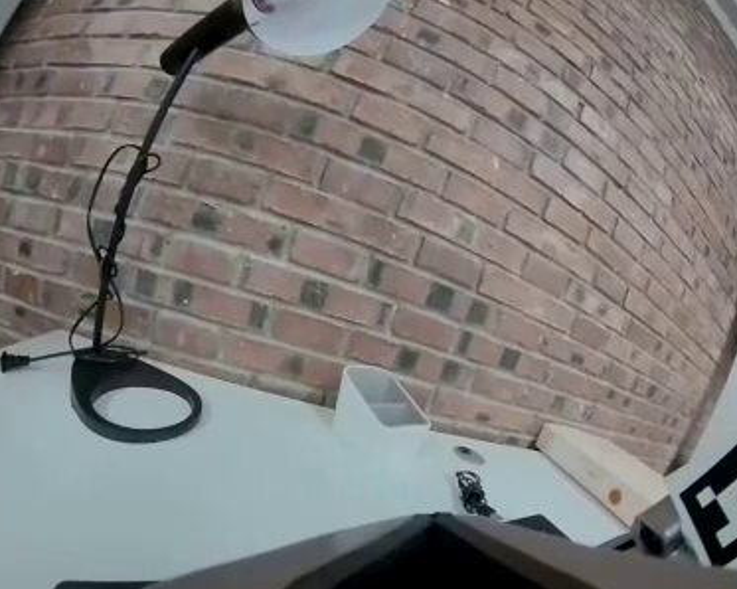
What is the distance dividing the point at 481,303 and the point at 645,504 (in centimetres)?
44.1

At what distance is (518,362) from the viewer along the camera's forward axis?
0.513 meters

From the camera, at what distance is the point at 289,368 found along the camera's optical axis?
466mm

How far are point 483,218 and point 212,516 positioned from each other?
53.0 cm

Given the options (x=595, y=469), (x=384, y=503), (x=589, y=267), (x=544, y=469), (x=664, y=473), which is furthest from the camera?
(x=664, y=473)

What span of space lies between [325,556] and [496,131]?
0.591 meters

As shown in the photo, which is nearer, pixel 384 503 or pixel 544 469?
pixel 384 503

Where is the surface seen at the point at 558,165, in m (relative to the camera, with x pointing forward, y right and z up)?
(0.491, 0.341, 0.264)

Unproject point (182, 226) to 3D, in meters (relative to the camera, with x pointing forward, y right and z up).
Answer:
(0.434, -0.276, 0.110)

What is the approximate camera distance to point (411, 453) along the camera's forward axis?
1.158 ft

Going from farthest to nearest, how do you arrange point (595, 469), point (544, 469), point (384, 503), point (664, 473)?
1. point (664, 473)
2. point (544, 469)
3. point (595, 469)
4. point (384, 503)

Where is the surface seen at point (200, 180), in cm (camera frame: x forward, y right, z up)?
(43.2, -24.9, 17.4)

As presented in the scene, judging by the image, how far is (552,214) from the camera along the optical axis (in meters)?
0.497

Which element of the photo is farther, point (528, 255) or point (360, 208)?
point (528, 255)

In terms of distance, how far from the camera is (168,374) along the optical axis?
369mm

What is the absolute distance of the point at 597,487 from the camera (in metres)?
0.345

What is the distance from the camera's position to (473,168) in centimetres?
47.5

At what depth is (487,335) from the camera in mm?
502

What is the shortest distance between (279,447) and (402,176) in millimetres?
416

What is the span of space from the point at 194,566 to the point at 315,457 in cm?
18.5

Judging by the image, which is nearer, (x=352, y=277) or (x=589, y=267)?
(x=352, y=277)

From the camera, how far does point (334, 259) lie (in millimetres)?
464

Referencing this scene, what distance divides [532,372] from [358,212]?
44.0 cm
